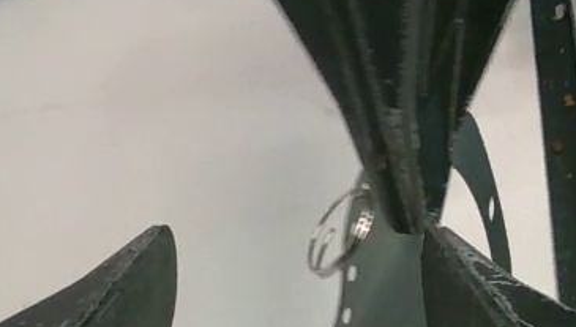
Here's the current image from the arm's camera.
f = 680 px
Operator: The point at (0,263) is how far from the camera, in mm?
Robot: 669 mm.
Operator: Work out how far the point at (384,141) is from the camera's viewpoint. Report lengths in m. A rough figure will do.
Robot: That's 0.16 m.
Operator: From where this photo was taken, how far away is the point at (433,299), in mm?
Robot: 136 mm or so.
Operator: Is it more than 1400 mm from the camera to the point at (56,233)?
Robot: No.
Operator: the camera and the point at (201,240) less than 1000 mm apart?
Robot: Yes.
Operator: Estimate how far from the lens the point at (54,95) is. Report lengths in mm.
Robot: 782 mm or so.
